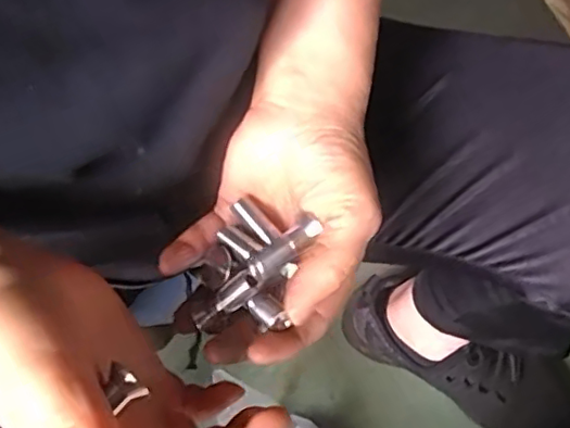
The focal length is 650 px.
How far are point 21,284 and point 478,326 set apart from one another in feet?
1.100

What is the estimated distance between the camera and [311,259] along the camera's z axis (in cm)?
27.0

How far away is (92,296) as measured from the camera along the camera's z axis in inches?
10.56

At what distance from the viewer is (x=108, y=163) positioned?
30.9 centimetres

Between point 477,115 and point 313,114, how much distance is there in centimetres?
10.7

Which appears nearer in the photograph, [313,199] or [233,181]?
[313,199]

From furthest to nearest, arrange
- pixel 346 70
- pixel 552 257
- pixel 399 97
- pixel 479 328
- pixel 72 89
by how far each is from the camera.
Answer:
pixel 479 328, pixel 399 97, pixel 552 257, pixel 346 70, pixel 72 89

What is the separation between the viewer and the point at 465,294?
46.3cm

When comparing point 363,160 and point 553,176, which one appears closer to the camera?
point 363,160

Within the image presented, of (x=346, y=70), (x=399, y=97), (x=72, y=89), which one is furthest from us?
(x=399, y=97)

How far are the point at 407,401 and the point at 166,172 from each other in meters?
0.446

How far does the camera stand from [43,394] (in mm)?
214

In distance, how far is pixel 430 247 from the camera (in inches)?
15.25

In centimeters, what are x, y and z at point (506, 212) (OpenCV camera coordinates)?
(11.9, -0.1, 34.2)

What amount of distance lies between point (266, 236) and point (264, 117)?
5.5 centimetres

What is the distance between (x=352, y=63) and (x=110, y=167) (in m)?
0.124

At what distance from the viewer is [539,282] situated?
13.53 inches

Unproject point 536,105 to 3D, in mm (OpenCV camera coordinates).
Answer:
(132, -57, 334)

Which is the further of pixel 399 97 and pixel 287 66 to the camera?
pixel 399 97

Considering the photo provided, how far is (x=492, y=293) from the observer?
16.71 inches

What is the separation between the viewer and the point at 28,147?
277 mm

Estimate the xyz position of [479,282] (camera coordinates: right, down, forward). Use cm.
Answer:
(13.3, 4.7, 43.6)

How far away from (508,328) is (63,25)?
348 millimetres
